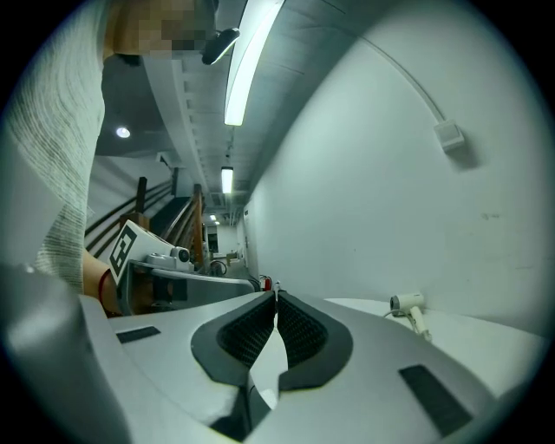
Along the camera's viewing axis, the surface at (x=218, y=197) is 2.93 metres out.
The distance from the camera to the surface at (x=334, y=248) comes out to 0.69 metres.
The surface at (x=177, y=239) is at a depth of 1.12 metres.
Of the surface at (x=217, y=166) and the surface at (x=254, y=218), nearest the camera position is the surface at (x=217, y=166).
